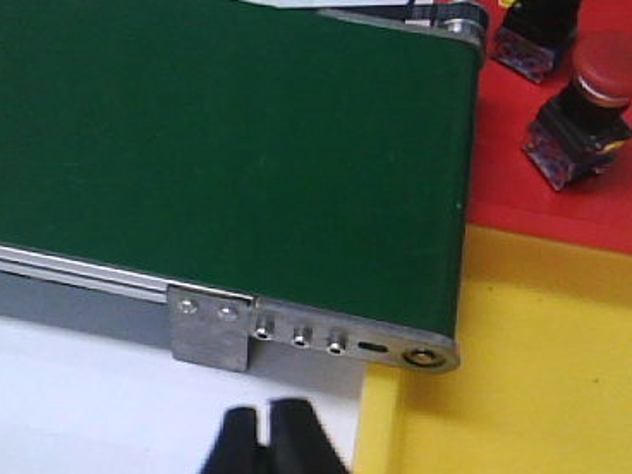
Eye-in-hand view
distance from camera to the yellow tray seen at (x=576, y=467): 0.368 meters
far object point (x=270, y=425) vs point (x=569, y=110): point (x=569, y=110)
range to point (x=488, y=285): 0.410 meters
